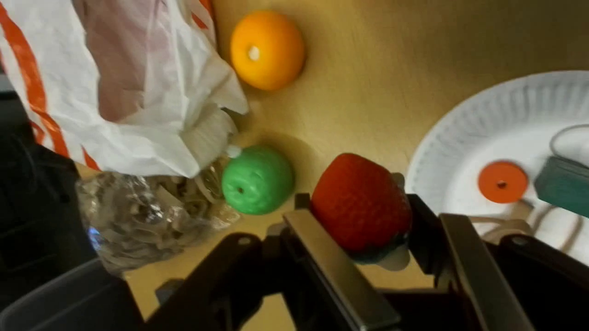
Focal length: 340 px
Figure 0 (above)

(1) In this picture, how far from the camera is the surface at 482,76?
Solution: The surface at 482,76 sits about 11.3 inches away.
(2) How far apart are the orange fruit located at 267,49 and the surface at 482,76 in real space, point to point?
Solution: ~7.5 inches
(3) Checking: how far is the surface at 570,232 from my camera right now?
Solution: Somewhere near 11.1 inches.
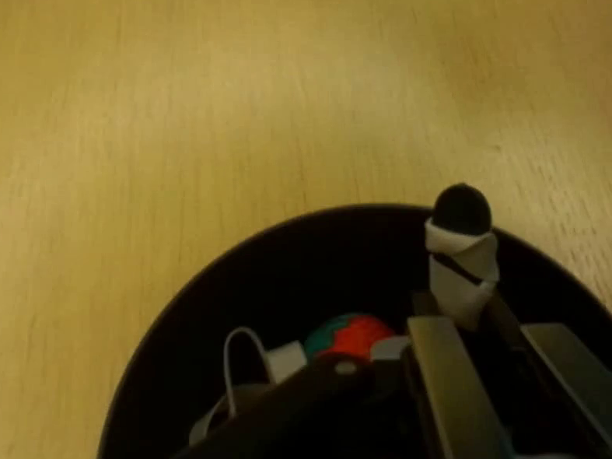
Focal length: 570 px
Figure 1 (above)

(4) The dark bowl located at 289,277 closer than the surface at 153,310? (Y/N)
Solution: Y
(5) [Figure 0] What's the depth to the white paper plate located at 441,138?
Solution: 12.0 inches from the camera.
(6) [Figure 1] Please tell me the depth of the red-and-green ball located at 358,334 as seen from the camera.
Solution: It's about 8.1 inches away.
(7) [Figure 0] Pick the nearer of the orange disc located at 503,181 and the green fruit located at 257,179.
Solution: The orange disc, I think.
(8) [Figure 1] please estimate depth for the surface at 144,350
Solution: That's 7.5 inches.
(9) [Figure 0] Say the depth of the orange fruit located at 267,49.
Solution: The orange fruit located at 267,49 sits about 12.5 inches away.
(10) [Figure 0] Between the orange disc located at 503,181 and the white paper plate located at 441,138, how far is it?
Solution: Straight line: 2.5 inches.
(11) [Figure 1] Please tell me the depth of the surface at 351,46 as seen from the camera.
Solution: Maybe 12.9 inches.
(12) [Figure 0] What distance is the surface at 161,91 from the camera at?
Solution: Approximately 17.0 inches.
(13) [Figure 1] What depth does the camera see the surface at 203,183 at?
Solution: Maybe 11.7 inches.
